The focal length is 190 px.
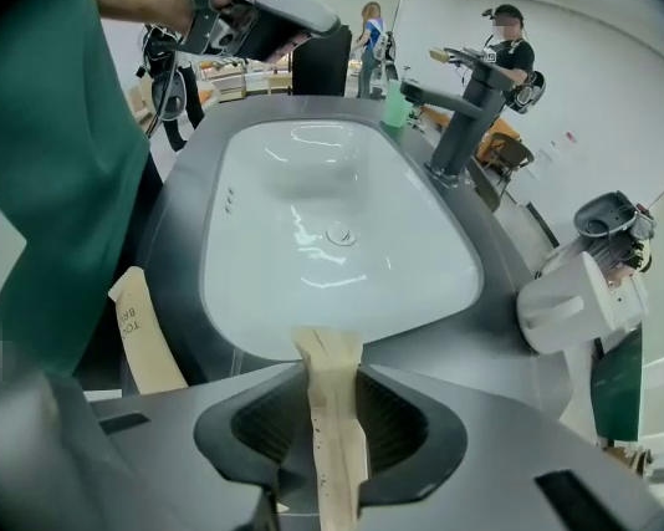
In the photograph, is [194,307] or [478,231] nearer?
[194,307]

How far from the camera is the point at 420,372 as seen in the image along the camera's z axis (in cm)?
13.3

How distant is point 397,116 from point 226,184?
37.2 centimetres

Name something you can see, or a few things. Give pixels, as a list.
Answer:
- beige paper-wrapped toothbrush (331, 406)

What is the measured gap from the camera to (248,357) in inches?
4.84

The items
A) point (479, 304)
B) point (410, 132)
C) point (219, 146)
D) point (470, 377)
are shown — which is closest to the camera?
point (470, 377)

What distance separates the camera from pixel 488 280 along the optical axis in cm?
18.6

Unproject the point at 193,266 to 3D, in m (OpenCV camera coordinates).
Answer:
(-0.132, 0.001, 0.156)

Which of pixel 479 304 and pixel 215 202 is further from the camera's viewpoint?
pixel 215 202

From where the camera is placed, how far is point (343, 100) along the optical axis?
44.2 centimetres

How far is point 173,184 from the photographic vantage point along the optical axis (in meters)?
0.216

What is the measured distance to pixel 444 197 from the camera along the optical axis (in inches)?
9.92

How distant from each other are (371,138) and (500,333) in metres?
0.388

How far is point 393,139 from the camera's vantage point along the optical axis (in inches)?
13.04

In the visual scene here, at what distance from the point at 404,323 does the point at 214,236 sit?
0.207 metres

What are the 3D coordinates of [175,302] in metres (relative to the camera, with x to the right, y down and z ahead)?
(-0.136, 0.032, 0.135)

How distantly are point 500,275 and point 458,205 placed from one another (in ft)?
0.394

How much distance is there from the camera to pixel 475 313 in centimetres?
16.3
